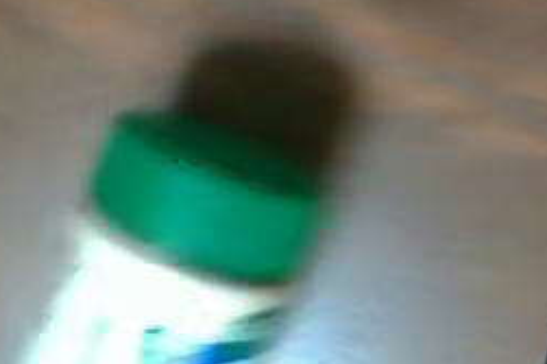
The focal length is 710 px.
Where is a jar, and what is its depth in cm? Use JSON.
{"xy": [201, 212], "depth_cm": 18.2}
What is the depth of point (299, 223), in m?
0.197
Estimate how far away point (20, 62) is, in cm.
26.1
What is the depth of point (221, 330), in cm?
18.7
